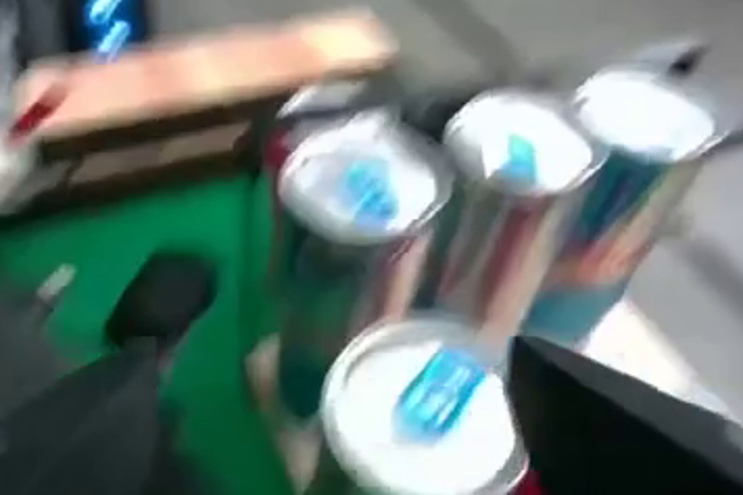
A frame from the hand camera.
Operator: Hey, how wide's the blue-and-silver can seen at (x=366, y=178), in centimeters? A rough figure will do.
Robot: 5
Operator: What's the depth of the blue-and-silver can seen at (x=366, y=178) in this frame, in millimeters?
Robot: 218
